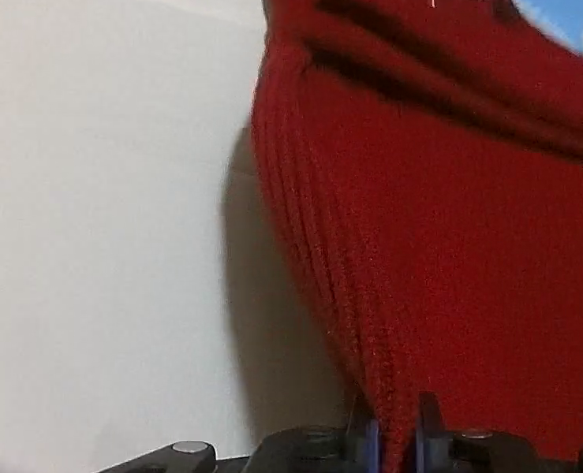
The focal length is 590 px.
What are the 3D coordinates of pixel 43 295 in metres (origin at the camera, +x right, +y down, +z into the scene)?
(-0.108, 0.024, 0.237)

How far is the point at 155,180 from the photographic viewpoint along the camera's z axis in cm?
29.7

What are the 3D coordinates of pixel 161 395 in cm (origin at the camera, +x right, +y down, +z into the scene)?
(-5.4, 6.3, 22.8)

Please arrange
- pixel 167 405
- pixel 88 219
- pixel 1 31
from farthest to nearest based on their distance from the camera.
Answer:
1. pixel 1 31
2. pixel 88 219
3. pixel 167 405

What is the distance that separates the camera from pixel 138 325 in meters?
0.24

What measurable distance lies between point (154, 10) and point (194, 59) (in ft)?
0.20

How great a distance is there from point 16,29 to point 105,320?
0.710 feet

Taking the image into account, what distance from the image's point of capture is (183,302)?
0.850 feet

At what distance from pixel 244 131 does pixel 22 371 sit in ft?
0.62

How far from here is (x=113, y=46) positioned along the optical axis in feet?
1.16

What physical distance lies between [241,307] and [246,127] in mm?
124

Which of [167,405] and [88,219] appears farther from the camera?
[88,219]

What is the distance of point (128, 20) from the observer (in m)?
0.37

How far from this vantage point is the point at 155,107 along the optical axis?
33.0cm

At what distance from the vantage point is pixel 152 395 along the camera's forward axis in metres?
0.23

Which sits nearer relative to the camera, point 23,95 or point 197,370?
point 197,370

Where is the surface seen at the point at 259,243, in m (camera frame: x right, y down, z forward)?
(-0.016, 0.004, 0.294)

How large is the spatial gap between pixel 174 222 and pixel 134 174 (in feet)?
0.12

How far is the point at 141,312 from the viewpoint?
249 mm

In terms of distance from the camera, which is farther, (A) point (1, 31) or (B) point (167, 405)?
(A) point (1, 31)

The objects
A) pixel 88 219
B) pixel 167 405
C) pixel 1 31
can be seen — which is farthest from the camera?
pixel 1 31

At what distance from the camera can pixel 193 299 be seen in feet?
0.86

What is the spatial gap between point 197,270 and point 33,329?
82 mm
